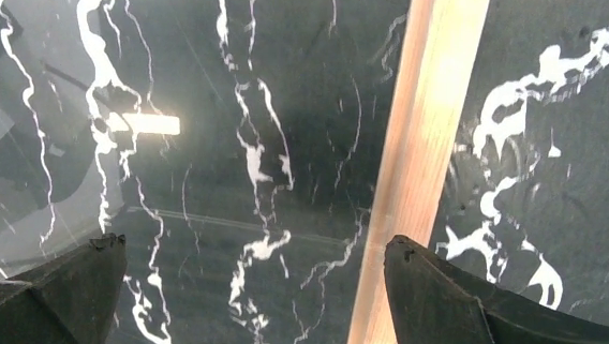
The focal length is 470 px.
### Range to the point at (272,40)? Use meters. Reply in plain English.
Roughly 0.167 m from the viewpoint.

### How far is the point at (596,268) from me, looking through this camera? Use meters. Reply in plain English.
The point at (596,268) sits about 0.184 m away.

### How far is the point at (434,331) from where the picture was taken? Use meters. Reply in plain English.
Approximately 0.104 m.

### The point at (315,167) is how far from the camera? Use meters. Reply in plain English.
The point at (315,167) sits about 0.183 m away.

